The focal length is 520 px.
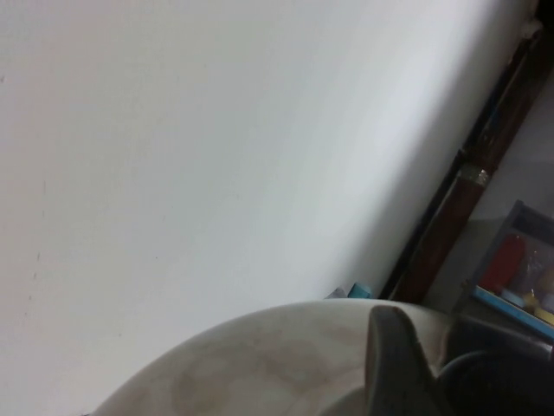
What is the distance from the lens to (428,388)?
0.258ft

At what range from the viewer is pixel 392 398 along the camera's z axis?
0.076 metres

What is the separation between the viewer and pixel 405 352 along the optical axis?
0.090m

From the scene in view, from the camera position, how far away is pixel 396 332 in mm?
97

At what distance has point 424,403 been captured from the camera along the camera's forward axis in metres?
0.075
